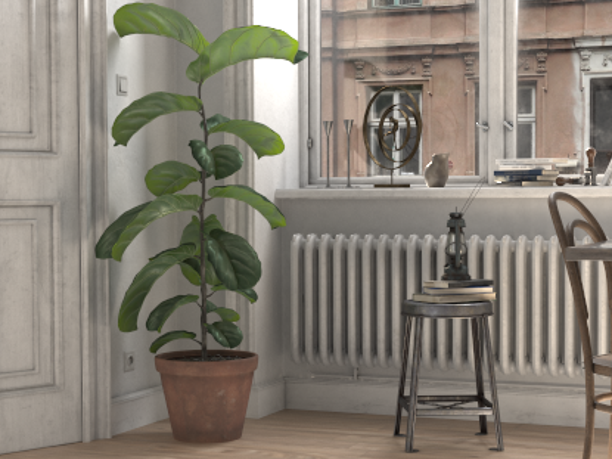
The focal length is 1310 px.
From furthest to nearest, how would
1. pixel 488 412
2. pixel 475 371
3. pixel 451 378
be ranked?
1. pixel 451 378
2. pixel 475 371
3. pixel 488 412

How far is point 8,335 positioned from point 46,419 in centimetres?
35

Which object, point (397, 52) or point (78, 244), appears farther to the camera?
point (397, 52)

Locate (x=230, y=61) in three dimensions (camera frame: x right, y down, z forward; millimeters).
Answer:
(-280, -627, 4893)

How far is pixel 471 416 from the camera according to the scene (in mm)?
5287

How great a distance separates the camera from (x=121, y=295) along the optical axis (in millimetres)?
5107

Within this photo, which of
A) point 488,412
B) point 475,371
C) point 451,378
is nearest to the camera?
point 488,412

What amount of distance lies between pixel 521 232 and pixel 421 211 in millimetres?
427

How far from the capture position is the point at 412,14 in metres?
5.61

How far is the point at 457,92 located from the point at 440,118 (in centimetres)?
14

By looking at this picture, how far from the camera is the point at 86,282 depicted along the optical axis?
4.86 meters

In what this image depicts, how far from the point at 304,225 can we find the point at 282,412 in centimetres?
80

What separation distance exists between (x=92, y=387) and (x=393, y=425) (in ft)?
3.91

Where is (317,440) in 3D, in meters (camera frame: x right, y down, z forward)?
(0.04, 0.79, 4.87)

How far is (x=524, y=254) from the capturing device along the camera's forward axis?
5031mm

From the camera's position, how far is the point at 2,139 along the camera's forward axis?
4.65 m

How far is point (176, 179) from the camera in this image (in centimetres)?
505

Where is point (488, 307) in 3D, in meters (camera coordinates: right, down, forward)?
(0.66, 0.28, 4.72)

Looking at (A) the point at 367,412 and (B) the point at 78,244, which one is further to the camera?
(A) the point at 367,412

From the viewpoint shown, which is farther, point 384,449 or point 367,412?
point 367,412

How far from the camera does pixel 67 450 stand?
4.70 metres

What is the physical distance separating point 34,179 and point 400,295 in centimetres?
154

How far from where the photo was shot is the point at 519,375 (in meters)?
5.23
